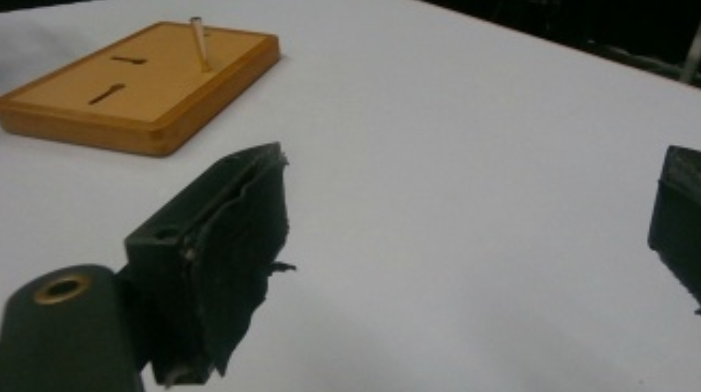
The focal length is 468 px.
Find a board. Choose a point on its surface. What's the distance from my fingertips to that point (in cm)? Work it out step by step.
Where the fingertips would meet: pixel (458, 176), depth ≈ 11.2 cm
Board: pixel (140, 86), depth ≈ 32.1 cm
Forward = object depth − fingertip depth = 32.1 − 11.2 = 20.9 cm
Right of the fingertips ≈ -20.3 cm
Down from the fingertips ≈ -5.0 cm
Total distance = √(forward² + right² + down²) = √(20.9² + (-20.3)² + (-5.0)²) = 29.6 cm
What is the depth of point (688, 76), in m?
1.574
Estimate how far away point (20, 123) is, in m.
0.293
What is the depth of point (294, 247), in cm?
23.3
